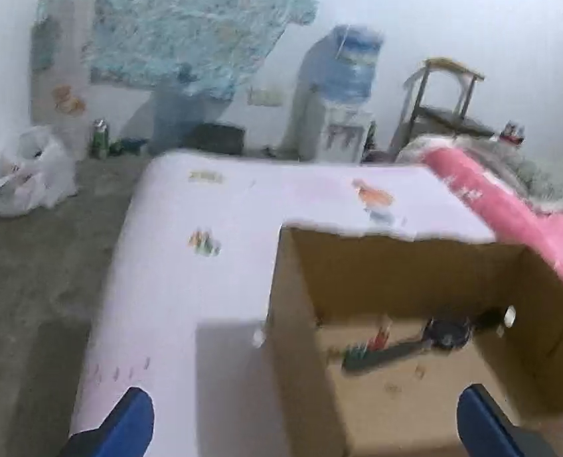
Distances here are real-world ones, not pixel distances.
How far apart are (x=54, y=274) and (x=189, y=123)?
106.8 centimetres

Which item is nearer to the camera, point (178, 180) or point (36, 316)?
point (178, 180)

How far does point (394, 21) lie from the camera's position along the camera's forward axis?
75.78 inches

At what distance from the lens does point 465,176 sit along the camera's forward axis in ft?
2.654

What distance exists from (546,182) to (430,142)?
0.298 meters

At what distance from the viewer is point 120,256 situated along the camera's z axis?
18.97 inches

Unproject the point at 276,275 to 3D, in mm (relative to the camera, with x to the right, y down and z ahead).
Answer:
(-4, 42, 361)

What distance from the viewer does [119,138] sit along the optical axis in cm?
194.9

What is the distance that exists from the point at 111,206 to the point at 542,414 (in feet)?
4.930

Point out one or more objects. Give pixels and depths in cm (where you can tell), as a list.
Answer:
- water dispenser (344, 86)
- open cardboard box (389, 451): 18.1 cm
- white plastic bag (27, 178): 131.6 cm
- chair (449, 120): 205.4 cm
- pink table (170, 298): 41.2 cm
- dark watch (443, 333): 40.5 cm

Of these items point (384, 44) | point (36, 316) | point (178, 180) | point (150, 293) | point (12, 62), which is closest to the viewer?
point (150, 293)

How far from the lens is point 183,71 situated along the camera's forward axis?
73.32 inches

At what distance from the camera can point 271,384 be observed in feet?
1.108

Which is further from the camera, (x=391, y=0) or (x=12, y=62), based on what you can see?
(x=391, y=0)

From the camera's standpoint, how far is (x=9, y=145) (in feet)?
4.668

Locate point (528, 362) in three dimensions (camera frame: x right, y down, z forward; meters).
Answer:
(0.285, 0.148, 0.390)

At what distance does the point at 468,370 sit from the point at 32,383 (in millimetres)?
902

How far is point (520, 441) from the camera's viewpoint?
7.1cm
